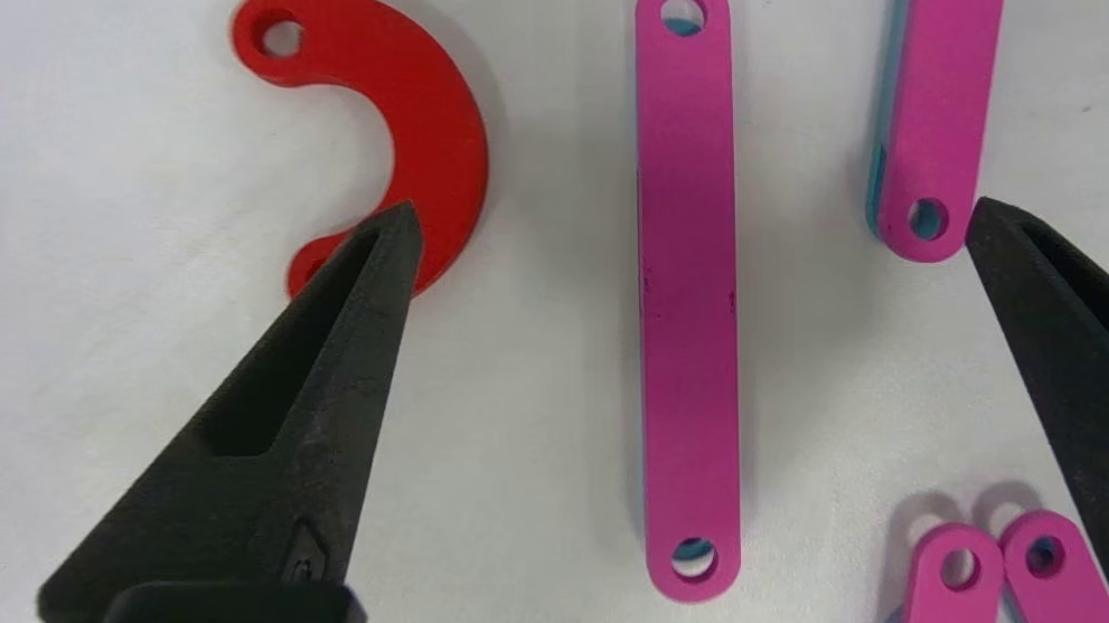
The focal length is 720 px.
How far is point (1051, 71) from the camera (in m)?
0.171
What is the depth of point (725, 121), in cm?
14.9
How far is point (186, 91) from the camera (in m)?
0.148
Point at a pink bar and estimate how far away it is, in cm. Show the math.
Position in the image: (688, 282)
Endpoints: (639, 287), (737, 286)
Size in pixels = √((737 - 639)² + (287 - 286)²) = 98 px
Real size ≈ 2.0 cm
Depth = focal length · real size / size in pixels = 720 · 2.0 / 98 = 14.7 cm
